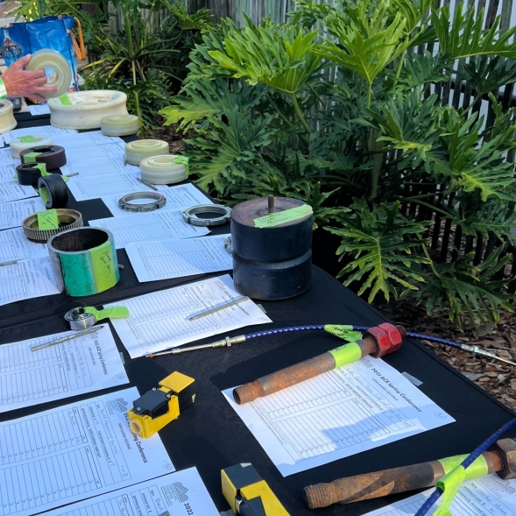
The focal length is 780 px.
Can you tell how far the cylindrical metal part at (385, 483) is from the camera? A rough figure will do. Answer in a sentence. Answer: Relative to the camera, the cylindrical metal part at (385, 483) sits at a depth of 92 centimeters.
